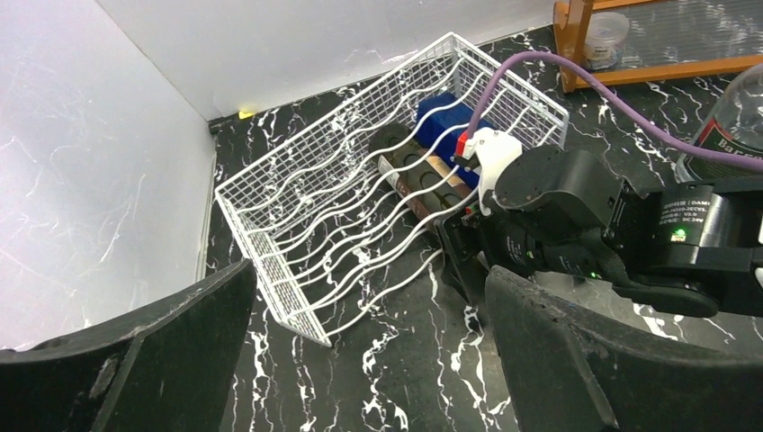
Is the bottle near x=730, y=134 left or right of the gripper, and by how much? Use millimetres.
right: 357 mm

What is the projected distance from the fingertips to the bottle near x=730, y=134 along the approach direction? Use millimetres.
228 mm

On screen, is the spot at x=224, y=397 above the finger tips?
no

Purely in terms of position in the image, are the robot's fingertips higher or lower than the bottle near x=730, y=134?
lower

